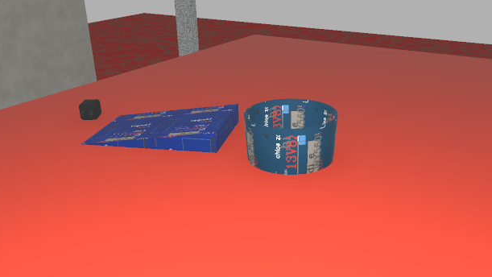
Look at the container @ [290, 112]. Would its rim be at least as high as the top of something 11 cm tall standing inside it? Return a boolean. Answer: false
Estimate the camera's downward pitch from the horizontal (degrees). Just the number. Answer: 22
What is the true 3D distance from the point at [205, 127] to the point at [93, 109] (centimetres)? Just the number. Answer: 22
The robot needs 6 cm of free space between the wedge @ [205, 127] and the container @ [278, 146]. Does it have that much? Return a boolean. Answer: false
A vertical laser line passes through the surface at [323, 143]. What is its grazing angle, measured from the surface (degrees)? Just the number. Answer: 3
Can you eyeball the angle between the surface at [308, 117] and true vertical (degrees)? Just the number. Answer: 3
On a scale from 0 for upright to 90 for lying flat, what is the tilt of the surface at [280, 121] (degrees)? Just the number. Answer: 3
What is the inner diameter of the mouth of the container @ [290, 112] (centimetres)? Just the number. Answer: 12
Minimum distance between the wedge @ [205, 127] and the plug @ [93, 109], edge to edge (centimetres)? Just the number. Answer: 3
